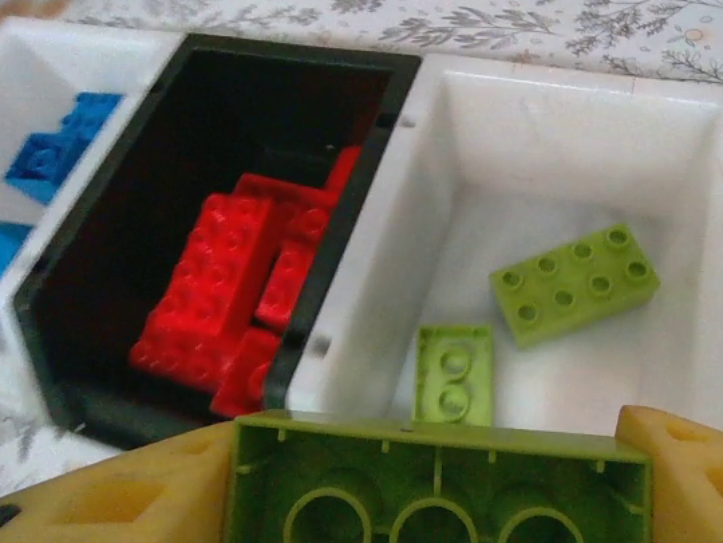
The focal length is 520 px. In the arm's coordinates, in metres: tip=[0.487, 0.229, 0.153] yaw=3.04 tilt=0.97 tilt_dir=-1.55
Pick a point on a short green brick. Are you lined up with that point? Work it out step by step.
Short green brick: pixel (454, 372)
Spot straight below the gripper: (430, 444)
Offset right in the image ≈ -0.011 m, ignoring height (the point only appears right of the landing spot because of the viewpoint)
Offset up in the image ≈ 0.046 m
Image right, in the arm's axes = (cos(yaw), sin(yaw)) = (cos(3.04), sin(3.04)) = (-0.995, 0.101)
Image up, in the arm's axes = (-sin(yaw), cos(yaw)) = (-0.101, -0.995)
Move = offset right × image right + offset up × image up = -0.011 × (-0.995, 0.101) + 0.046 × (-0.101, -0.995) = (0.006, -0.047) m
Target = tip + move = (0.487, 0.229) + (0.006, -0.047) = (0.493, 0.182) m
Distance to move = √(0.006² + (-0.047)²) = 0.047 m
Lined up (within 0.02 m)? 0.047 ≥ 0.02, so no
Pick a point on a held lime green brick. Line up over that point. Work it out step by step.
Held lime green brick: pixel (427, 515)
Spot straight below the gripper: (430, 444)
Offset right in the image ≈ 0.001 m
Offset up in the image ≈ -0.012 m
Image right, in the arm's axes = (cos(yaw), sin(yaw)) = (cos(3.04), sin(3.04)) = (-0.995, 0.101)
Image up, in the arm's axes = (-sin(yaw), cos(yaw)) = (-0.101, -0.995)
Move = offset right × image right + offset up × image up = 0.001 × (-0.995, 0.101) + (-0.012) × (-0.101, -0.995) = (0.000, 0.012) m
Target = tip + move = (0.487, 0.229) + (0.000, 0.012) = (0.487, 0.241) m
Distance to move = √(0.000² + 0.012²) = 0.012 m
Lined up already (within 0.02 m)? 0.012 < 0.02, so yes
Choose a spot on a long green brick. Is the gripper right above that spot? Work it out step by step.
Long green brick: pixel (577, 282)
Spot straight below the gripper: (430, 444)
Offset right in the image ≈ 0.043 m
Offset up in the image ≈ 0.077 m
Image right, in the arm's axes = (cos(yaw), sin(yaw)) = (cos(3.04), sin(3.04)) = (-0.995, 0.101)
Image up, in the arm's axes = (-sin(yaw), cos(yaw)) = (-0.101, -0.995)
Move = offset right × image right + offset up × image up = 0.043 × (-0.995, 0.101) + 0.077 × (-0.101, -0.995) = (-0.051, -0.072) m
Target = tip + move = (0.487, 0.229) + (-0.051, -0.072) = (0.436, 0.157) m
Distance to move = √((-0.051)² + (-0.072)²) = 0.088 m
Lined up (within 0.02 m)? 0.088 ≥ 0.02, so no
